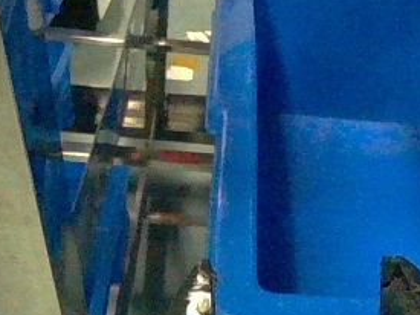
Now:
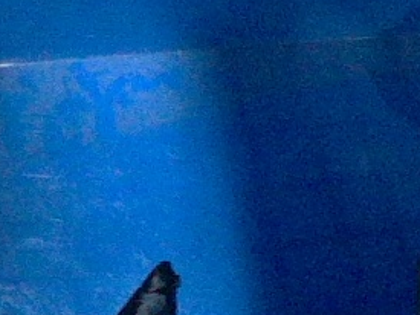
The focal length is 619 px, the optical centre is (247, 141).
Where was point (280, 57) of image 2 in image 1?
out of view
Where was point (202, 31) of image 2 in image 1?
[416, 114]
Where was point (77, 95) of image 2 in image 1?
[346, 136]
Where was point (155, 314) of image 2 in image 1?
on the gripper
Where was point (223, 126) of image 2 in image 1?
out of view
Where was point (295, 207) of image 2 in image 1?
out of view
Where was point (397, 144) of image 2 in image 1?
out of view
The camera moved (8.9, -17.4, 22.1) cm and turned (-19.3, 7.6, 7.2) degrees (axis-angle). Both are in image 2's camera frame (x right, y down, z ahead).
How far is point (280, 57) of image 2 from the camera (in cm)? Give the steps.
Same point in image 1: out of view, so can't triangulate
Estimated depth ~ 34.0 cm
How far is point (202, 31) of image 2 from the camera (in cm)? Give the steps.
Same point in image 1: (416, 114)
Lens distortion: small
Without the rotation = (416, 114) rotated by (19.3, -7.6, -7.2) degrees = (321, -120)
Parallax in y = -120 - 31 = -151 px
Pixels from centre = -120 - 141 = -261 px
Depth = (focal length * move down - pixels from centre * move ahead) / parallax = (619 * (-17.4) - (-261) * 22.1) / (-151) = (-10770.6 - (-5768.1)) / (-151) = -5002.5 / (-151) = 33.1 cm
